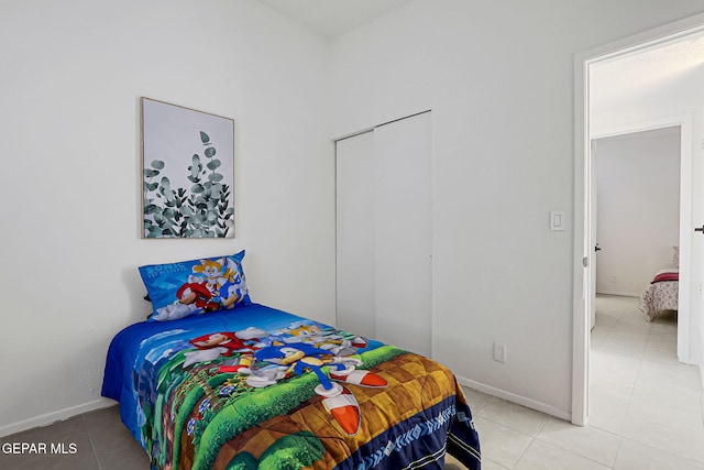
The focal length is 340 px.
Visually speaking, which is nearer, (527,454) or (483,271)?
(527,454)

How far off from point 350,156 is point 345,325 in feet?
5.46

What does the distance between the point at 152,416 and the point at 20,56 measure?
2079 mm

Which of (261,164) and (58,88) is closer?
(58,88)

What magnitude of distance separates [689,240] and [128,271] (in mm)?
4457

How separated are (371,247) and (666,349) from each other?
2883 millimetres

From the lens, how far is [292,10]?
2988 mm

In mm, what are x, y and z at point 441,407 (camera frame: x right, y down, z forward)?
(376, 724, 1439)

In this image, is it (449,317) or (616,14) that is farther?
(449,317)

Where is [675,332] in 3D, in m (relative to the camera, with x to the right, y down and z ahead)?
(3.43, 1.04, 3.63)

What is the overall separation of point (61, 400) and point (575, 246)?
10.4 feet

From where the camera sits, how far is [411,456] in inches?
51.0

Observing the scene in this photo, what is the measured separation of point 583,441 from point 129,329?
265 cm

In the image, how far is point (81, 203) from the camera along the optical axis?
211 centimetres

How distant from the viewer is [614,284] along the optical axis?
19.3 ft

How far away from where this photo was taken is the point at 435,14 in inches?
102

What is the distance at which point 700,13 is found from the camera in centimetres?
162

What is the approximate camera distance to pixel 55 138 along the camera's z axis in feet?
6.63

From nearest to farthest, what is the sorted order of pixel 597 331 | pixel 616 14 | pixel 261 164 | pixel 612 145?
pixel 616 14 < pixel 261 164 < pixel 597 331 < pixel 612 145

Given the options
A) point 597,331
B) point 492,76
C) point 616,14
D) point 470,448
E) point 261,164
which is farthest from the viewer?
point 597,331

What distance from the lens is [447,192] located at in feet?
8.30

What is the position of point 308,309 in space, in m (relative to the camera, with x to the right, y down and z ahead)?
(-0.42, 0.72, 3.29)

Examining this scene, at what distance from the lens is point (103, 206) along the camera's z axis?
2184 millimetres
